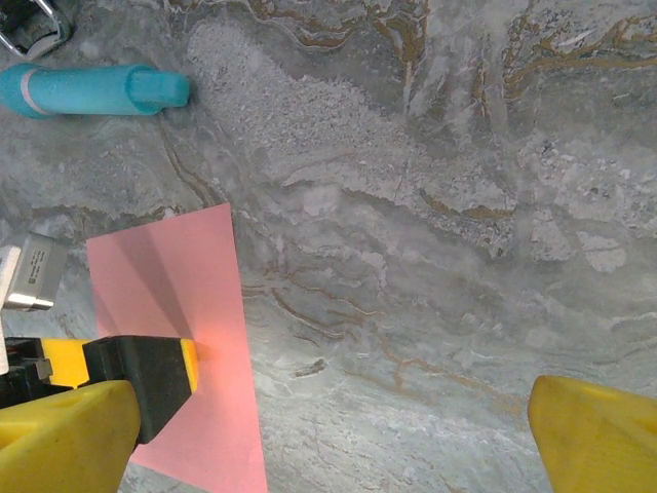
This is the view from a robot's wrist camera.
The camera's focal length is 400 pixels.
how far do the fingers have to go forward to get to the pink paper seen at (165, 276)
Roughly is fine. 19 centimetres
left shift needed to align gripper with the pink paper seen at (165, 276)? True or false? true
